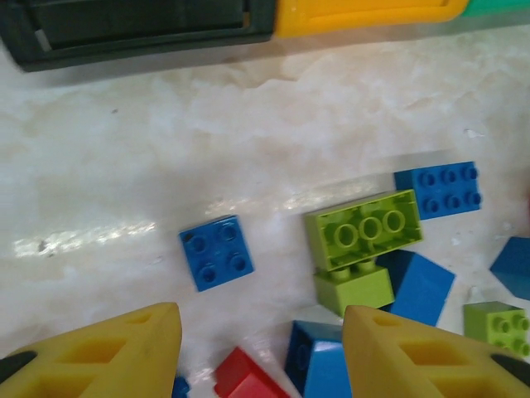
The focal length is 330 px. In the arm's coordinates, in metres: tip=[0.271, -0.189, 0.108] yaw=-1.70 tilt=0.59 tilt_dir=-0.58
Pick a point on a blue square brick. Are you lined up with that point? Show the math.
Blue square brick: at (217, 253)
Spot straight below the gripper: (220, 278)
Gap right in the image ≈ -0.002 m
Gap up in the image ≈ 0.013 m
Image right, in the arm's axes = (cos(yaw), sin(yaw)) = (cos(-1.70), sin(-1.70)) = (-0.129, -0.992)
Image up, in the arm's axes = (-sin(yaw), cos(yaw)) = (0.992, -0.129)
Move = gap right × image right + gap up × image up = -0.002 × (-0.129, -0.992) + 0.013 × (0.992, -0.129) = (0.013, 0.000) m
New position = tip + move = (0.271, -0.189) + (0.013, 0.000) = (0.284, -0.189) m
Distance to move = √(0.013² + 0.000²) = 0.013 m
Lined up (within 0.02 m)? 0.013 < 0.02, so yes
